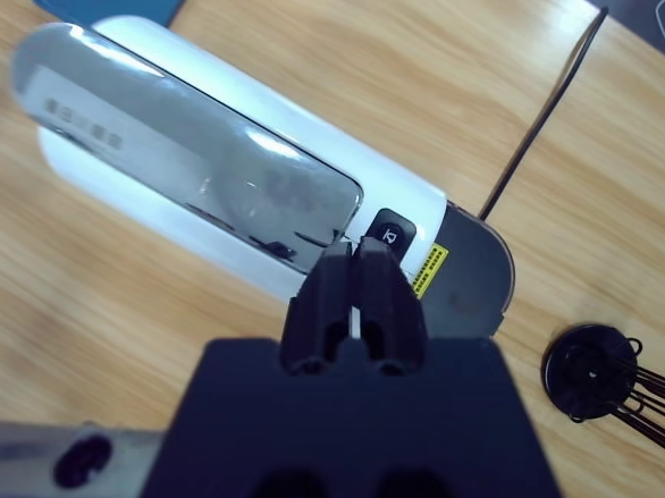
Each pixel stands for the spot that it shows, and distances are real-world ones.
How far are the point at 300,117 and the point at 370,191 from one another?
51mm

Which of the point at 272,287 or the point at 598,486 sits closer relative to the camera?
the point at 272,287

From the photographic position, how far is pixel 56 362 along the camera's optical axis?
38.9 cm

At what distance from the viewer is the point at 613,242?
36.3 centimetres

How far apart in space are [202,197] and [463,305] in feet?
0.522

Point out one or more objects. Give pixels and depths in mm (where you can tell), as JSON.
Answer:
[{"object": "black wire rack", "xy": [599, 374]}, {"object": "black button", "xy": [389, 230], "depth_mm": 154}, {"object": "white coffee machine", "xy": [209, 170], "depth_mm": 155}]

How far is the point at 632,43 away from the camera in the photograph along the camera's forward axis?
1.173 feet

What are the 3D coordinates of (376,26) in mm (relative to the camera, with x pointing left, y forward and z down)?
(-47, 371, -239)

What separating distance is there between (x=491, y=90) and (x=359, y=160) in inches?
11.45

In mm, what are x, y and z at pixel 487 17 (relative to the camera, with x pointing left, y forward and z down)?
(-168, 365, -252)

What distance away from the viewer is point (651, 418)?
36.4cm

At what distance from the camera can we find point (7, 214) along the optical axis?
38.8cm

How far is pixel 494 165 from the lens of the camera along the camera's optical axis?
0.367 m

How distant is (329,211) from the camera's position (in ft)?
0.507

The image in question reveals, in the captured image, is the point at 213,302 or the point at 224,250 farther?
the point at 213,302

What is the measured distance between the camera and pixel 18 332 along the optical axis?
39.0cm

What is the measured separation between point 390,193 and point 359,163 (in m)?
0.021

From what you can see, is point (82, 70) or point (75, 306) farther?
point (75, 306)
